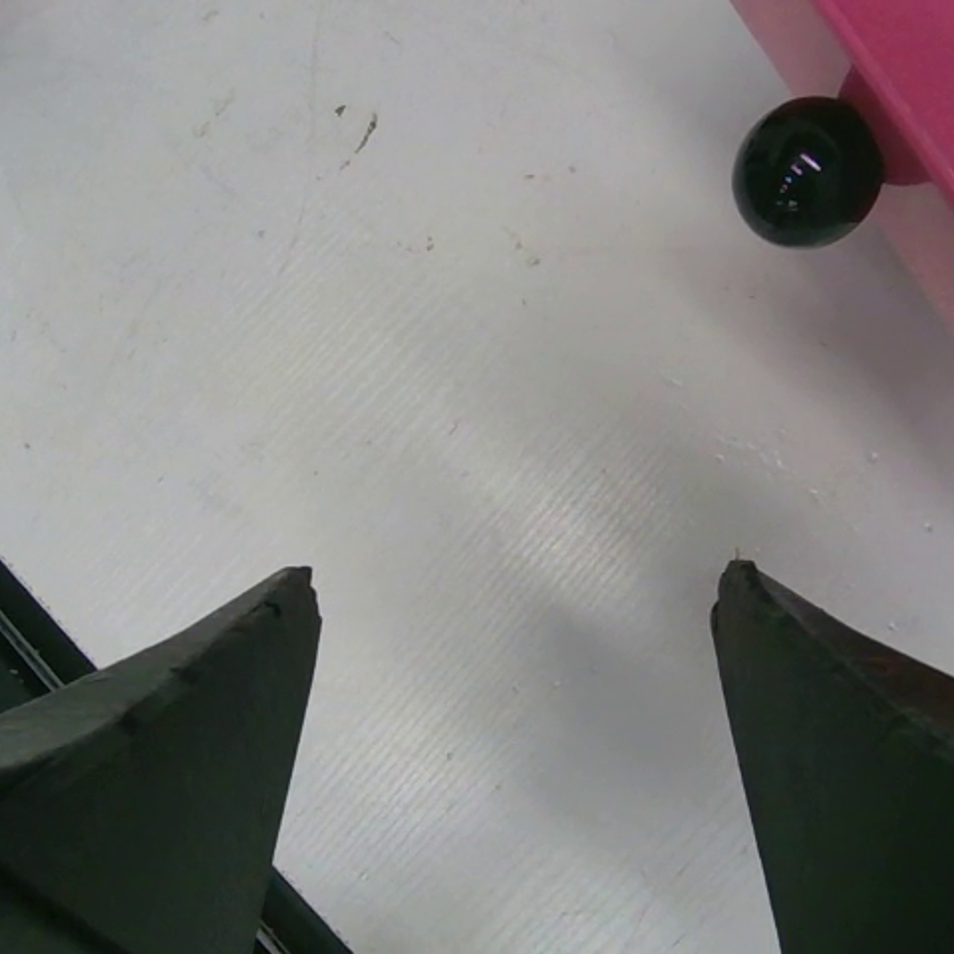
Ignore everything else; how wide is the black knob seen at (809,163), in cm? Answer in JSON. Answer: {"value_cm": 2.8}
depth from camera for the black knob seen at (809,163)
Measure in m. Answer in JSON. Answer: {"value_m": 0.170}
